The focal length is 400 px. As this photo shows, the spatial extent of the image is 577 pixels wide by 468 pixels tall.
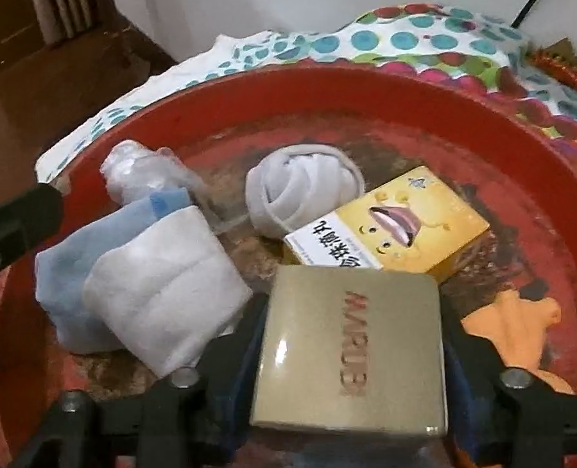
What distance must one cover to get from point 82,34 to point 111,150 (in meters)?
2.647

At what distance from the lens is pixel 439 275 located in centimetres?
17.0

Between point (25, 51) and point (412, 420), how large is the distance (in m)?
2.941

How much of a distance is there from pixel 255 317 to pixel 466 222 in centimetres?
11.9

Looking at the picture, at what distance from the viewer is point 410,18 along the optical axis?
12.36 inches

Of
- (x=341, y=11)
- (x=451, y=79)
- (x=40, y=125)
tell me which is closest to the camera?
(x=451, y=79)

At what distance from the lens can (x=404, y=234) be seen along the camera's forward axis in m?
0.170

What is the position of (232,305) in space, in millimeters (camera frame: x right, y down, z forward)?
(-21, 27, 146)

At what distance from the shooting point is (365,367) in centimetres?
8.4

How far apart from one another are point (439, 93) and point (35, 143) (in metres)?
1.743

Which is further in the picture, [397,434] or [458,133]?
[458,133]

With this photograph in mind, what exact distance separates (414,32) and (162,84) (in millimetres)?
447

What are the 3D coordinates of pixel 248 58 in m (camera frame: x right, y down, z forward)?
(-0.074, -0.293, 0.616)

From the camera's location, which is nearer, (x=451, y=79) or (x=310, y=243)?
(x=310, y=243)

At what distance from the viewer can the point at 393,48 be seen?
30.5 centimetres

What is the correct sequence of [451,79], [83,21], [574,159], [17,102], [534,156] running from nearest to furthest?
1. [534,156]
2. [574,159]
3. [451,79]
4. [17,102]
5. [83,21]

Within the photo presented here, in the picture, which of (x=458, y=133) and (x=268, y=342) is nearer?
(x=268, y=342)

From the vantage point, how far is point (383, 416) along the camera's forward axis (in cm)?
7.7

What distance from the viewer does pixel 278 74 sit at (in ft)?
0.836

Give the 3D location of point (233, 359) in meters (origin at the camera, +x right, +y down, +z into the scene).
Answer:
(-0.013, 0.028, 0.085)

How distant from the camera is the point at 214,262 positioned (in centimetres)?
15.3

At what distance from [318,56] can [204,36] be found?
888 millimetres

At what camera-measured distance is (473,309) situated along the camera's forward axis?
6.90 inches
